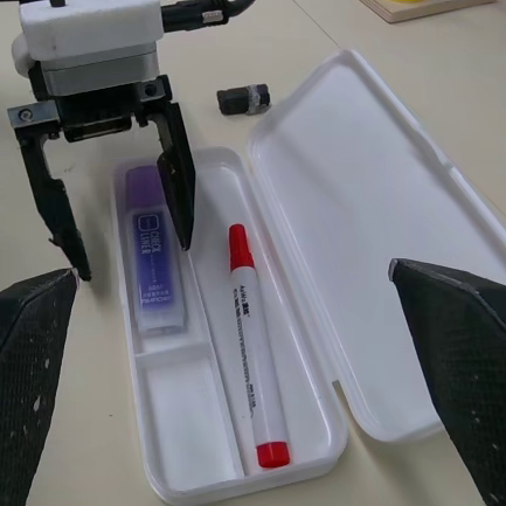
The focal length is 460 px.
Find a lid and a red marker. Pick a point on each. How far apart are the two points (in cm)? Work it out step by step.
Lid: at (386, 244), depth ≈ 21.8 cm
Red marker: at (250, 341), depth ≈ 24.5 cm
Offset in the image plane ≈ 8.1 cm
Depth offset = 24.5 - 21.8 = 2.7 cm
Total distance = √(offset in the image plane² + depth offset²) = √(8.1² + 2.7²) = 8.5 cm
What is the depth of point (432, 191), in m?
0.20
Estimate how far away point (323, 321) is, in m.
0.24
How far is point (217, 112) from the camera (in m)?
0.37
